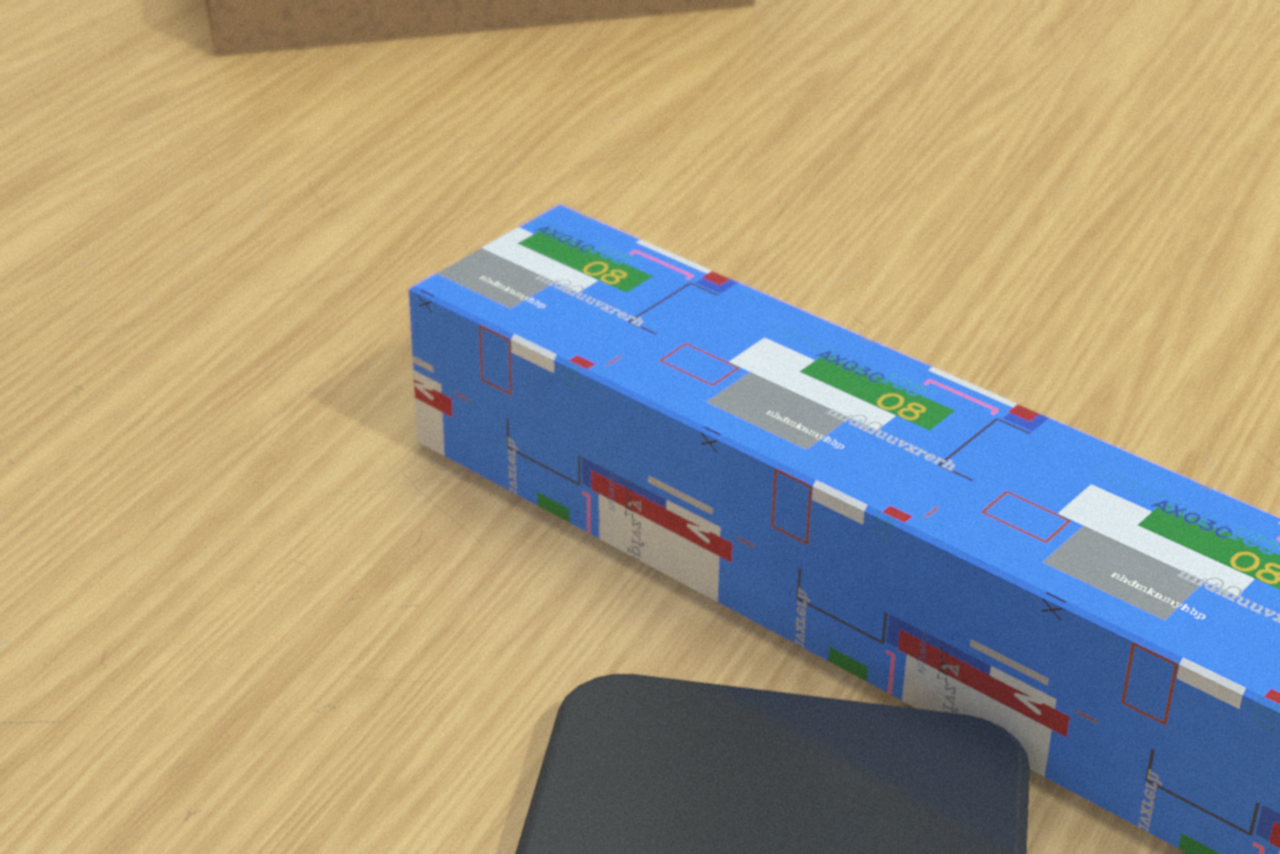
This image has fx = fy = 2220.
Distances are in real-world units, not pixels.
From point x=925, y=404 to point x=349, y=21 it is 25.1 centimeters.
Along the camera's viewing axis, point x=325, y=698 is 37.3 centimeters out.
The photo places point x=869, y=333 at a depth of 46.7 centimeters.
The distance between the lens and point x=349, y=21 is 57.5 centimeters.
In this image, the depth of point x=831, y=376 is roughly 38.9 centimeters.
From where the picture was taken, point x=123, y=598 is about 39.4 centimeters away.
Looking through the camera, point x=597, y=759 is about 35.0 centimeters away.
